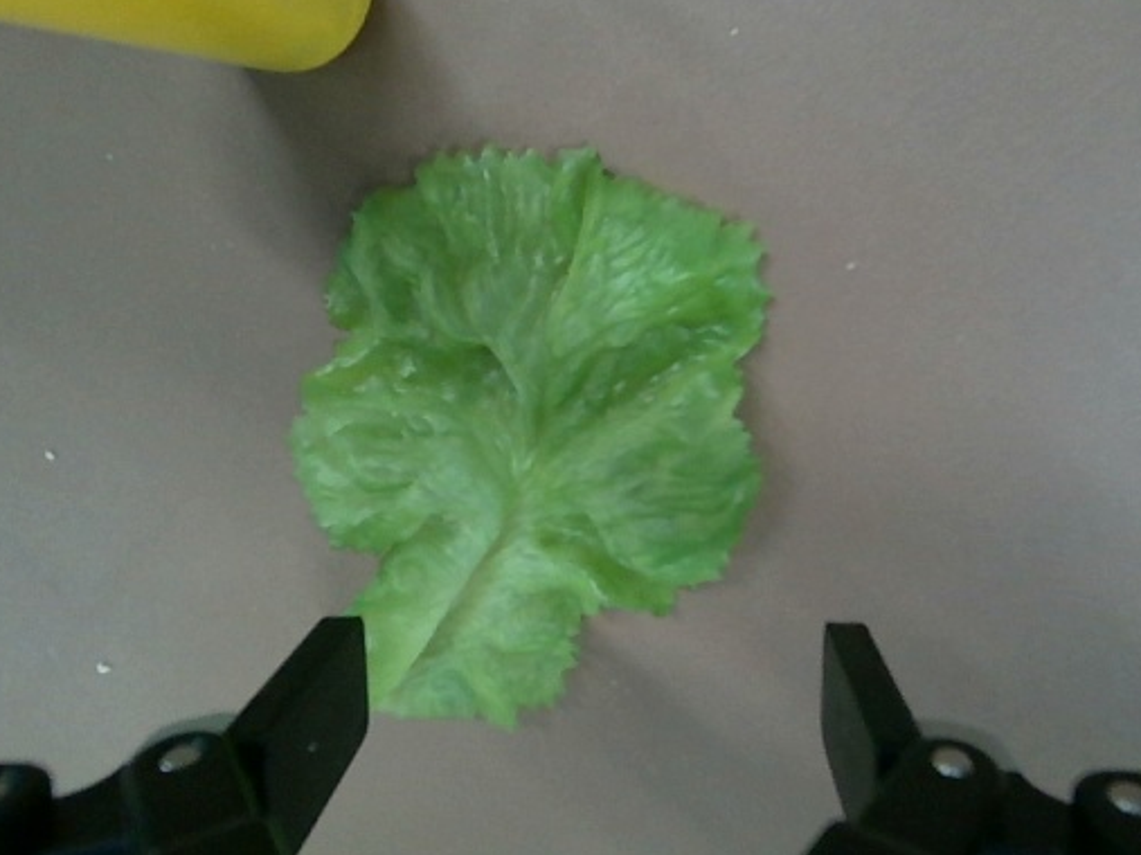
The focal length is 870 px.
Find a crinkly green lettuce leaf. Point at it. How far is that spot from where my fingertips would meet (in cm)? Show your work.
Where the fingertips would meet: pixel (601, 649), depth: about 16.4 cm
Crinkly green lettuce leaf: pixel (520, 430), depth: about 21.3 cm
Ahead = object depth - fingertip depth = 21.3 - 16.4 = 4.9 cm
Right of the fingertips: about -2.3 cm
Down from the fingertips: about -3.6 cm
Total distance = sqrt(ahead^2 + right^2 + down^2) = sqrt(4.9^2 + (-2.3)^2 + (-3.6)^2) = 6.5 cm
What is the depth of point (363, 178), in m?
0.22
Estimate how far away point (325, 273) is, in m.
0.23
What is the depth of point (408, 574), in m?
0.22
